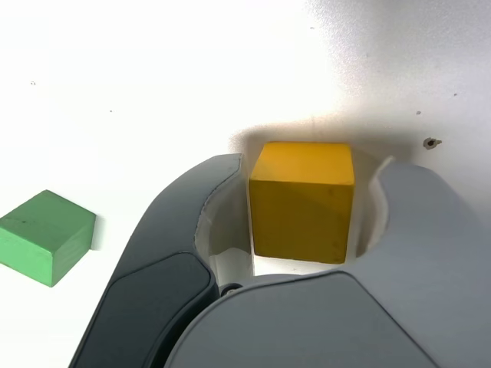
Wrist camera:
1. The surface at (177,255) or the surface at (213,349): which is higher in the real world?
surface at (213,349)
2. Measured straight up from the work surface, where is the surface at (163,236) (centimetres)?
8.4
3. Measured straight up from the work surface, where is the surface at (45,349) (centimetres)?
0.0
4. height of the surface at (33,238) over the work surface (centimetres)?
3.5
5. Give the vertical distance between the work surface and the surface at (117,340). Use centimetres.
11.2
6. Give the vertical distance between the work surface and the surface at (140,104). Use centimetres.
0.0
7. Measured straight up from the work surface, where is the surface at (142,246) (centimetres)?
8.8
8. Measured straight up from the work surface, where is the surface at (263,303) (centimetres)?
10.2
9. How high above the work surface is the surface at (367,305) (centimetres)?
9.9
